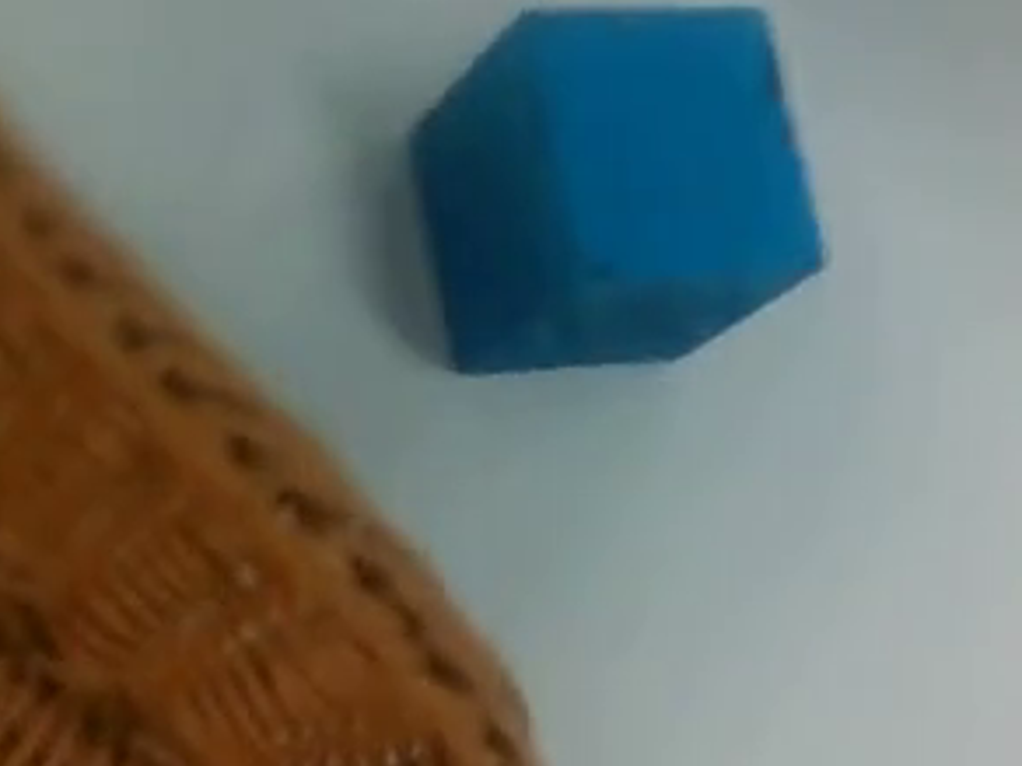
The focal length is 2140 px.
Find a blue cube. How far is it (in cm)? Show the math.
Pixel: (614, 187)
Endpoints: (424, 222), (795, 146)
Size in the image = √((795 - 424)² + (222 - 146)²) = 379 px
Physical size ≈ 6.7 cm
Distance = focal length · physical size / size in the image = 2140 · 6.7 / 379 = 37.8 cm
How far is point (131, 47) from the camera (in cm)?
39.1
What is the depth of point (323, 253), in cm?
38.9
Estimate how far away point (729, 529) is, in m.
0.396
